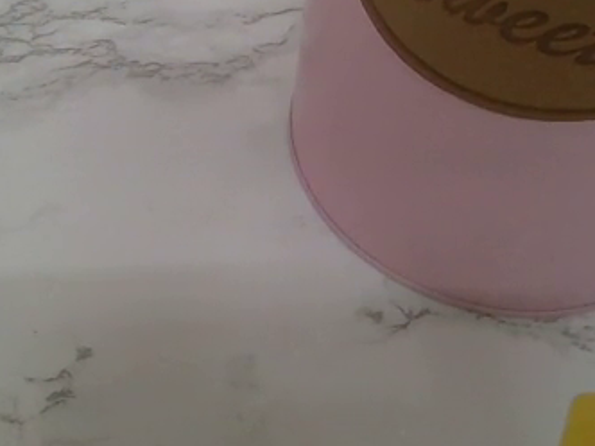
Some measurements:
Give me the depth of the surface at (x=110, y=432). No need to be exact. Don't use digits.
six inches

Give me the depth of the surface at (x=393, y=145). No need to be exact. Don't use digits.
five inches

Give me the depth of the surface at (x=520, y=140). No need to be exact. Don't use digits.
five inches

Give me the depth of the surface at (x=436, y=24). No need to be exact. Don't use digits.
four inches

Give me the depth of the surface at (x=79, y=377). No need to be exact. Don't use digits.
six inches

